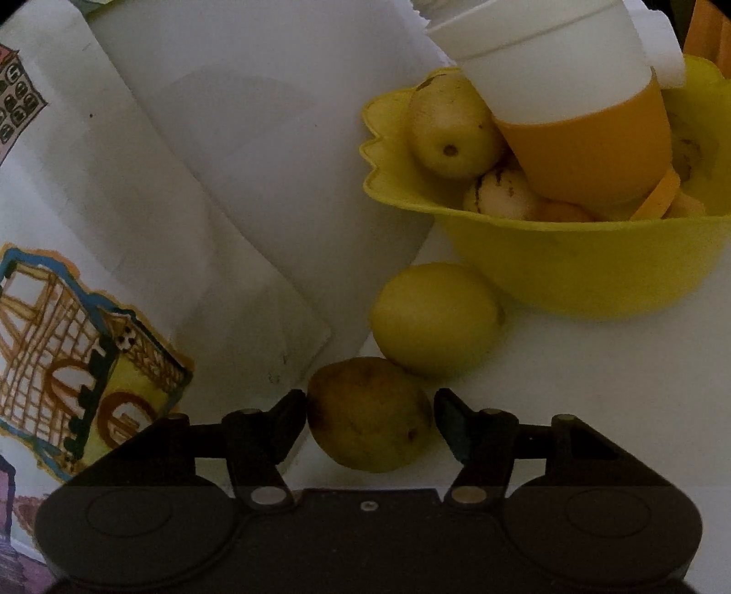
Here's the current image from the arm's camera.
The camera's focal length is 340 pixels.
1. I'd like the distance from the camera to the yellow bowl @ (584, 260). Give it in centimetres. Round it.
9
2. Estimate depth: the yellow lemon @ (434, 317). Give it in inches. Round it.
6
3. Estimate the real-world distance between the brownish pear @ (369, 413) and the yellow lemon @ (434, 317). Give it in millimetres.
48
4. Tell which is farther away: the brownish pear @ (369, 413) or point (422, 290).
point (422, 290)
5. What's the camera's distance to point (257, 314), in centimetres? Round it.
15
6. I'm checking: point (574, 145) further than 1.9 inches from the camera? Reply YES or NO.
YES
